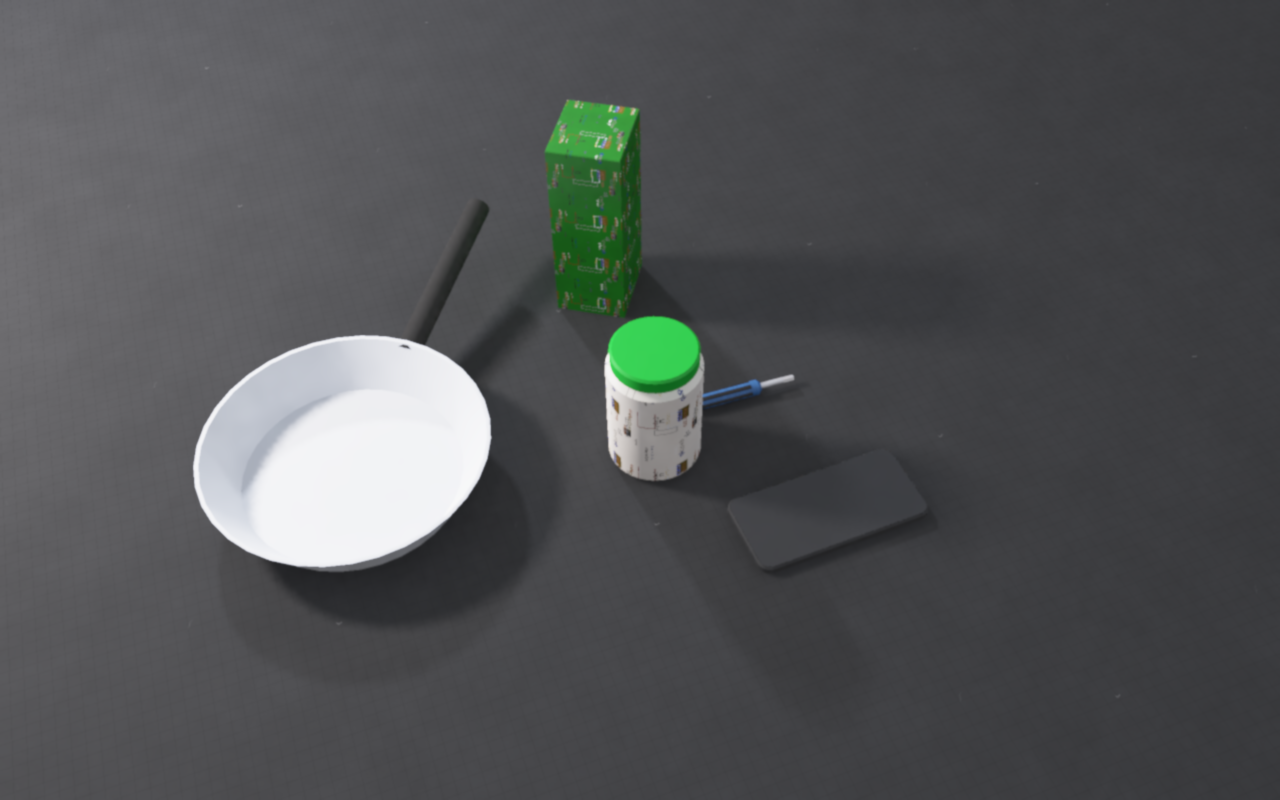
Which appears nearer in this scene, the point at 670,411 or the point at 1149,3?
the point at 670,411

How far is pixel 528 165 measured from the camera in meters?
1.303

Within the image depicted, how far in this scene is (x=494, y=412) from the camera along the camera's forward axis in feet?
3.544

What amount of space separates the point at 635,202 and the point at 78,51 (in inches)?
30.69

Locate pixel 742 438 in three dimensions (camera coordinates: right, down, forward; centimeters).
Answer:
(8.9, 3.3, 105.8)

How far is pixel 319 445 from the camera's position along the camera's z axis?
1053mm

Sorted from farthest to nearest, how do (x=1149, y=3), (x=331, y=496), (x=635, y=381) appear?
(x=1149, y=3) > (x=331, y=496) > (x=635, y=381)

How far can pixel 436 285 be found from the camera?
43.49 inches

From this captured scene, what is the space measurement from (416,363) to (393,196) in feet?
0.895

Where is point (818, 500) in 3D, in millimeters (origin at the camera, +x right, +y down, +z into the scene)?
(147, 83, 1005)

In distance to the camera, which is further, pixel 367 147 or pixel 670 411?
pixel 367 147

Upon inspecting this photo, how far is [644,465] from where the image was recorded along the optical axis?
1.008 meters

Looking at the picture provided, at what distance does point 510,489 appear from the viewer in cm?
102.5

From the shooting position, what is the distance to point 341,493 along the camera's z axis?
101.9 centimetres

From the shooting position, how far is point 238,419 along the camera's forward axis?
1041 mm

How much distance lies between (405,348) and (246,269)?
0.236m

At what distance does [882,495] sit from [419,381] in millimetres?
413
